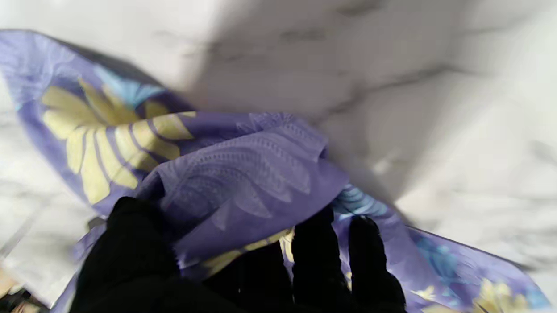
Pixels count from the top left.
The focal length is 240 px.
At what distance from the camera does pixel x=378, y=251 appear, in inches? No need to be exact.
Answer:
~4in
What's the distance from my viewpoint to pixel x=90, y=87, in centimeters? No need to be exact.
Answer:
~10cm
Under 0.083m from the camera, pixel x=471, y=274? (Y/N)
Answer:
N
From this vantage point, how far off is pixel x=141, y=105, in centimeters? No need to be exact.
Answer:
~11cm
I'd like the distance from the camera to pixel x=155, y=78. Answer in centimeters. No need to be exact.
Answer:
~11cm
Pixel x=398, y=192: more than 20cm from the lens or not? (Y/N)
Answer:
N
